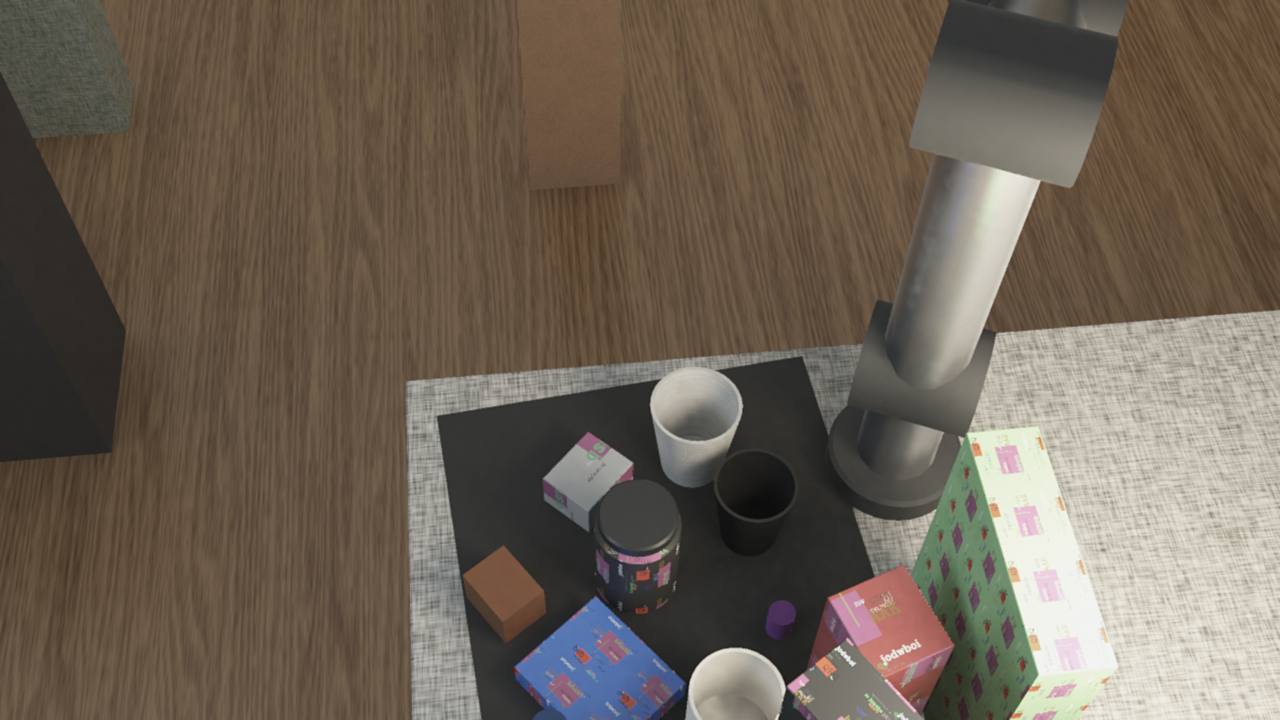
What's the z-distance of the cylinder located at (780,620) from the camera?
about 126 cm

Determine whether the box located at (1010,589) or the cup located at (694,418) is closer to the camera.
the box

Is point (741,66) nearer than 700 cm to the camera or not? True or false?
true

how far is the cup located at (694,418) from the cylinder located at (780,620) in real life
about 22 cm

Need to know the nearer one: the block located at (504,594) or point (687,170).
the block located at (504,594)

